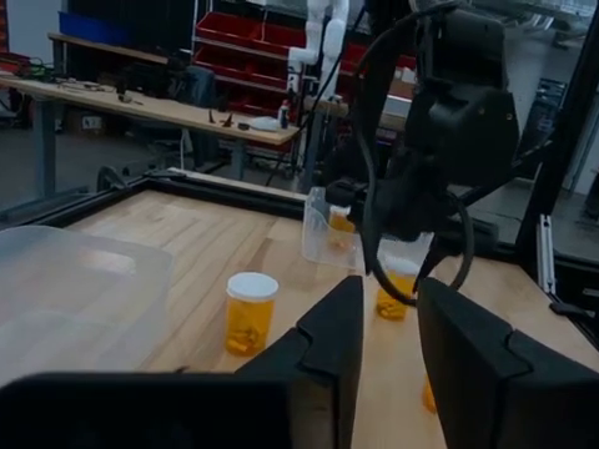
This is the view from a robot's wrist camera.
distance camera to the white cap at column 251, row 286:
365 mm
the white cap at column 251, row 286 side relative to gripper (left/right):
left
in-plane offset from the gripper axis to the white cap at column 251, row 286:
left 108 mm, down 119 mm
